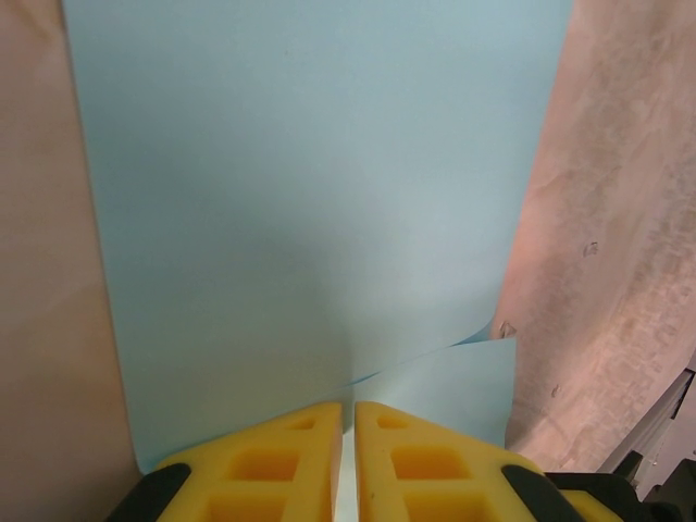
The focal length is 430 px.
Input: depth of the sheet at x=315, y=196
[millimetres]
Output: 70
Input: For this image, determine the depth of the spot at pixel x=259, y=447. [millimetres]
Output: 70
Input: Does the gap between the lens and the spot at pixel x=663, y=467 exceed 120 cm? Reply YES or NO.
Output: NO
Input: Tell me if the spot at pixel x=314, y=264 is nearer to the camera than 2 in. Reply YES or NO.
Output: NO
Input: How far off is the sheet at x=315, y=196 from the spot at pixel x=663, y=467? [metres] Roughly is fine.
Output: 0.78
